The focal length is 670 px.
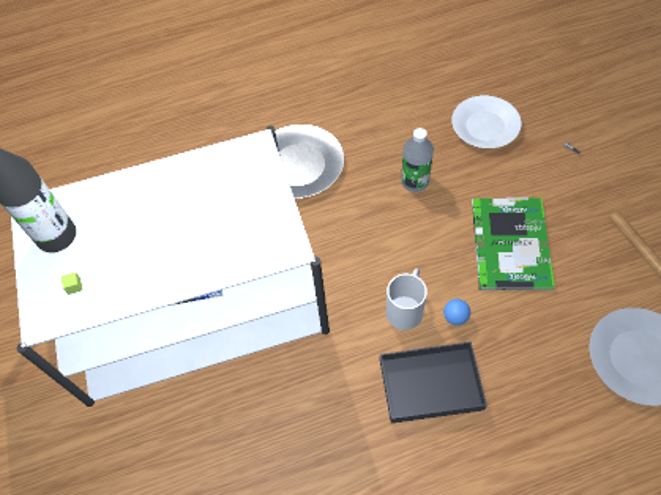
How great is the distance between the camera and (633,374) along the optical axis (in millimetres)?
1359

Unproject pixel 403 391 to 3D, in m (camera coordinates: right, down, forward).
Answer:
(0.148, 0.295, 1.365)

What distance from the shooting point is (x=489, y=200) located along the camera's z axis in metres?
1.574

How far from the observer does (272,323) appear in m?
1.453

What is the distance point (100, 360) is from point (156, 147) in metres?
0.659

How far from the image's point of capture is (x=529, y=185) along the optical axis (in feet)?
5.267

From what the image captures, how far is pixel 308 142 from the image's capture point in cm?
169.6

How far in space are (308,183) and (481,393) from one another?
648 millimetres

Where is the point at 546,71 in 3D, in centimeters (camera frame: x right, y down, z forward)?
(57.1, -46.6, 178.2)

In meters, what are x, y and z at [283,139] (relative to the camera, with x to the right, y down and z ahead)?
(-0.121, -0.275, 1.698)

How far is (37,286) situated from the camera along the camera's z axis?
1172 mm

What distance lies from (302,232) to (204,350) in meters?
0.404

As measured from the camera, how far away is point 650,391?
4.378 feet

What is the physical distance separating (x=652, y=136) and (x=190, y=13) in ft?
4.301

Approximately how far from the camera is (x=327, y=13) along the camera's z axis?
1.936 meters

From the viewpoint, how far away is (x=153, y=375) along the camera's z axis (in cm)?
140.6
